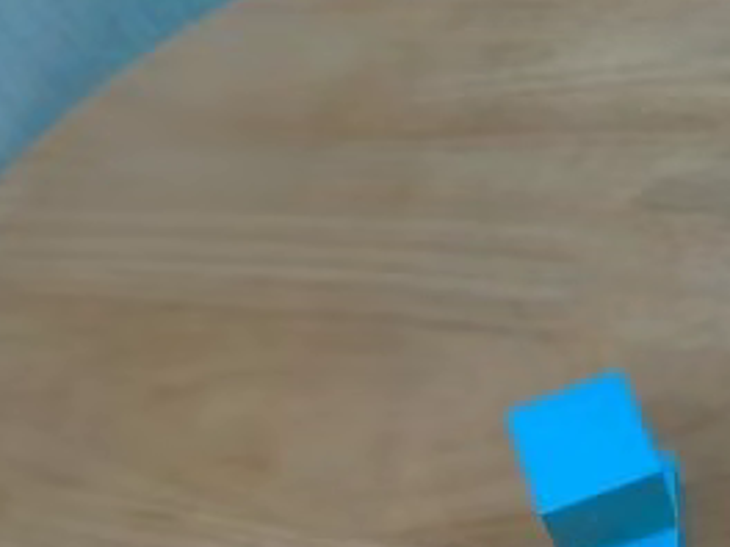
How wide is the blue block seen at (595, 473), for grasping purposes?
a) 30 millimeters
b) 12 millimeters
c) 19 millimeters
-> a
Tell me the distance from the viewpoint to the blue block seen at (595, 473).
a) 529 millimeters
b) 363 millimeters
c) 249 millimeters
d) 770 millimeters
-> c
